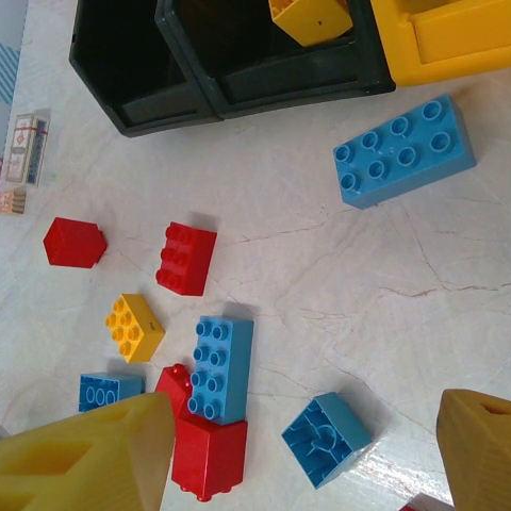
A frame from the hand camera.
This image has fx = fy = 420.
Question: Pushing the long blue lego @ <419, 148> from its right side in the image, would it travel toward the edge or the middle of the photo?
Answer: the middle

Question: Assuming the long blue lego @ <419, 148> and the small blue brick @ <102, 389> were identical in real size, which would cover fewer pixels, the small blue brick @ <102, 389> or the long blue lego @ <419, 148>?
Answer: the small blue brick

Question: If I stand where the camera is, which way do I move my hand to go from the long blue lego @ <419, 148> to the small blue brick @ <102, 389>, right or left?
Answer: left

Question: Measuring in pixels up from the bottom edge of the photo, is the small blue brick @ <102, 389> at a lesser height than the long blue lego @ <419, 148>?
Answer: yes

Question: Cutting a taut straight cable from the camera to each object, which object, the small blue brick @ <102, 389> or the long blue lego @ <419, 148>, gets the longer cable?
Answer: the small blue brick

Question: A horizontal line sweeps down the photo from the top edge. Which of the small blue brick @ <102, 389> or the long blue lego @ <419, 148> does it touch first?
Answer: the long blue lego

